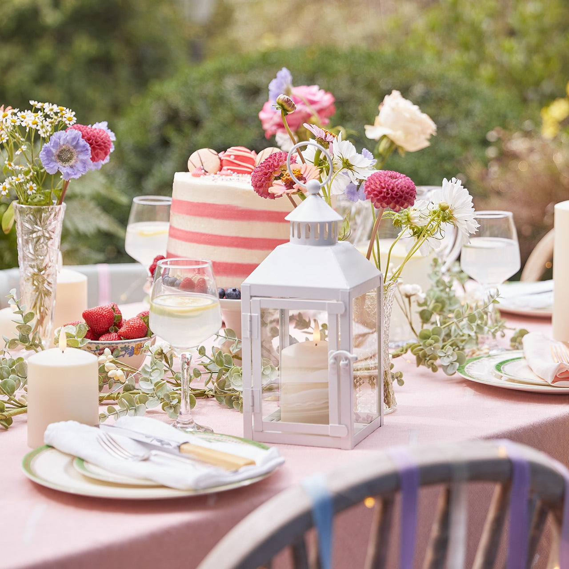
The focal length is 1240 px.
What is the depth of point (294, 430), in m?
1.409
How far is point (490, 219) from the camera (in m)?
1.874
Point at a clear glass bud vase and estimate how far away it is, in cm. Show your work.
Position in the image: (38, 262)
Edge pixels: (38, 205), (44, 346)
Size in pixels = sqrt((44 - 38)^2 + (346 - 205)^2) = 141 px
True size: about 19.3 cm
Distance from the camera = focal length * true size / size in pixels = 1240 * 19.3 / 141 = 169.7 cm
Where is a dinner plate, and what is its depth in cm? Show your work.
Position in the image: (90, 485)
Edge pixels: (22, 466), (270, 473)
Size in pixels = sqrt((270 - 22)^2 + (473 - 466)^2) = 248 px
True size: about 25.6 cm
Distance from the camera = focal length * true size / size in pixels = 1240 * 25.6 / 248 = 128.0 cm
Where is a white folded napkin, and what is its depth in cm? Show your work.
Position in the image: (160, 466)
Edge pixels: (44, 437), (279, 464)
Size in pixels = sqrt((279 - 44)^2 + (464 - 437)^2) = 237 px
True size: about 24.9 cm
Distance from the camera = focal length * true size / size in pixels = 1240 * 24.9 / 237 = 130.3 cm
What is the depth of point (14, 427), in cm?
148.5
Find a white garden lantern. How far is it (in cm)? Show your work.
Position in the image: (312, 335)
Edge pixels: (312, 445), (314, 144)
Size in pixels = sqrt((314 - 312)^2 + (445 - 144)^2) = 301 px
True size: about 34.2 cm
Distance from the camera = focal length * true size / size in pixels = 1240 * 34.2 / 301 = 140.9 cm
